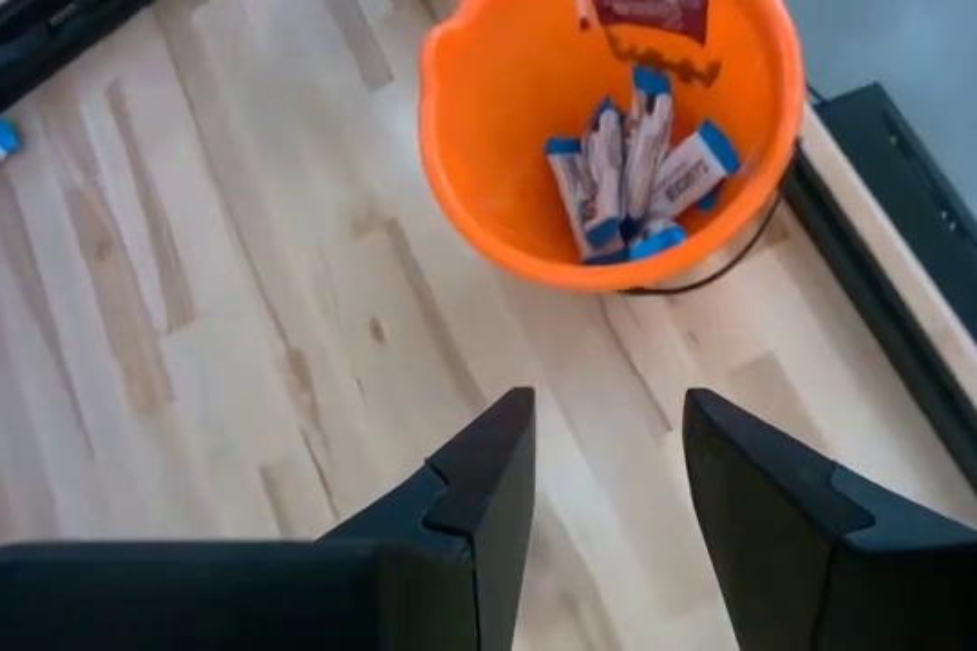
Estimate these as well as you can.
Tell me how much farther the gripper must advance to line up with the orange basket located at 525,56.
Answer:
approx. 24.5cm
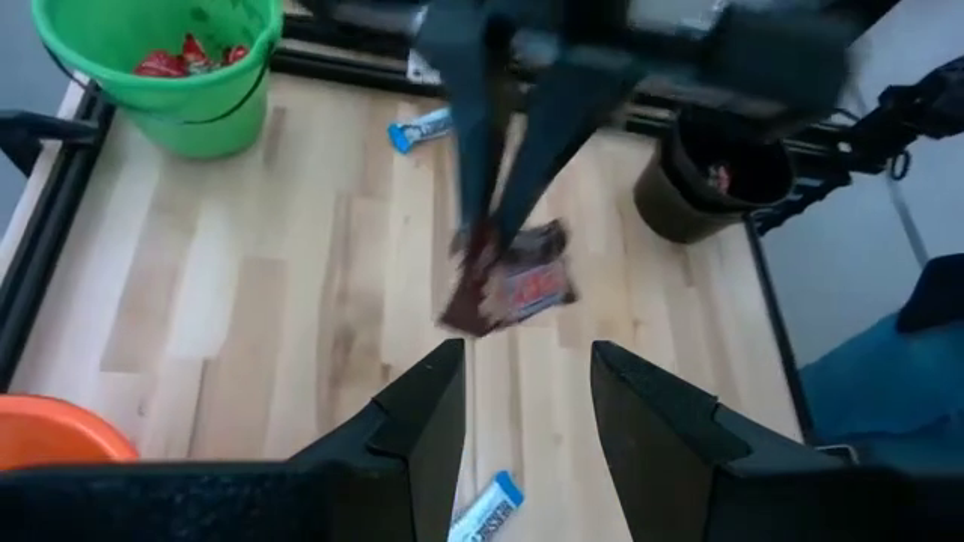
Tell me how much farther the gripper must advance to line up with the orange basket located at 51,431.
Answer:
approx. 12.4cm
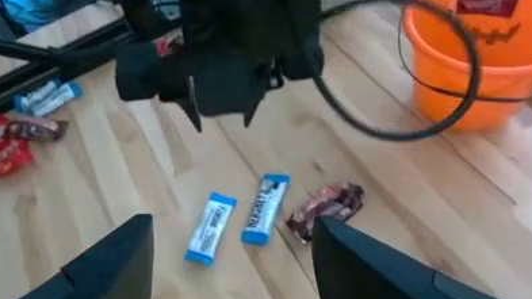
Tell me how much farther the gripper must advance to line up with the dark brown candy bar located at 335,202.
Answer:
approx. 35.1cm
